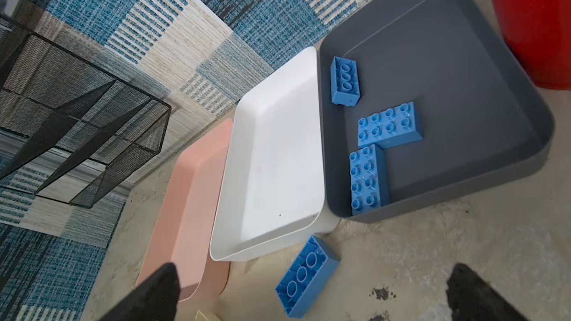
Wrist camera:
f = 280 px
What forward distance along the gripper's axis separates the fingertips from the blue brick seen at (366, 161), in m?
It's 0.172 m.

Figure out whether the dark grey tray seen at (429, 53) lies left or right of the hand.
Should be right.

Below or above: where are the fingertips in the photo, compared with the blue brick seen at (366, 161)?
In the photo, the fingertips are below the blue brick seen at (366, 161).

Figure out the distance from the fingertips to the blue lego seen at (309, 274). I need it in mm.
Roughly 192 mm.

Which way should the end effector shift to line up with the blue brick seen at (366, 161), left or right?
The answer is right.

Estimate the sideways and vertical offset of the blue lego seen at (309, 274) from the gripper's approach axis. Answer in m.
It's 0.003 m left and 0.153 m down in the gripper's frame.

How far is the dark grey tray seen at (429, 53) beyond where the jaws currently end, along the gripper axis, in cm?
25.8 cm more.

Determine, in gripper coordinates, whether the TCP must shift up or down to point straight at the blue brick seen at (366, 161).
It's down.

